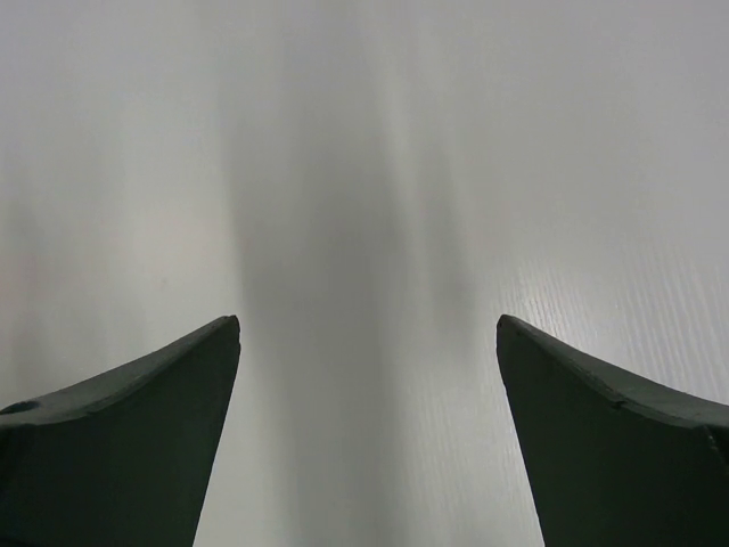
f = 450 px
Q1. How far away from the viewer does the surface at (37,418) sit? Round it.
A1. 7 centimetres

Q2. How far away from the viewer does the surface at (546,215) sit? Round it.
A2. 28 centimetres

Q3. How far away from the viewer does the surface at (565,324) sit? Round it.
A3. 28 centimetres

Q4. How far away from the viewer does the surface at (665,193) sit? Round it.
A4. 27 centimetres

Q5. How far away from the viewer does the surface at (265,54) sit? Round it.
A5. 32 centimetres

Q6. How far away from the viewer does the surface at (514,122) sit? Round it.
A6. 29 centimetres

